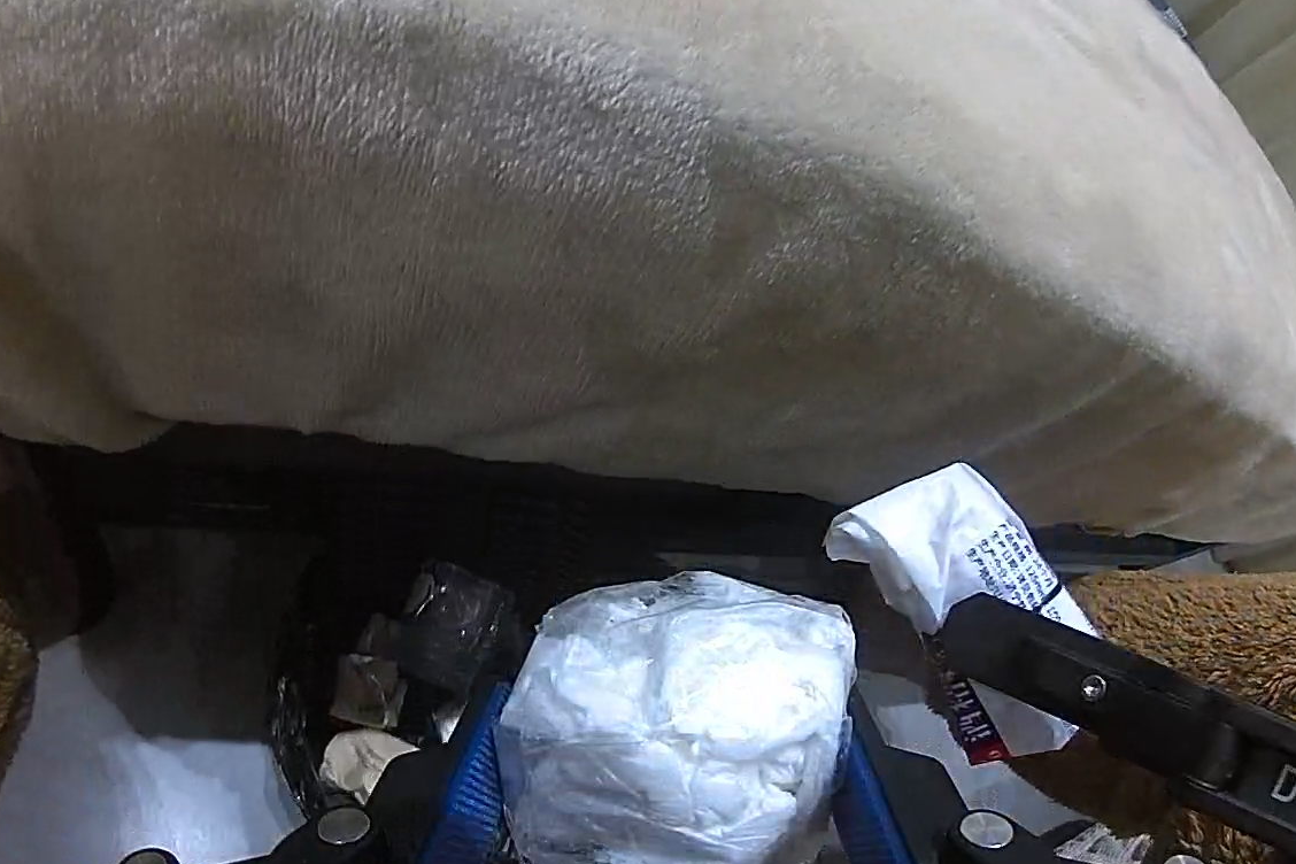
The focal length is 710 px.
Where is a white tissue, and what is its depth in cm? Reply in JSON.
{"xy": [670, 725], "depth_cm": 8.8}
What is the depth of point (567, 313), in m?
0.142
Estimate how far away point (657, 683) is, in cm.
9.3
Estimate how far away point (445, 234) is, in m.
0.113
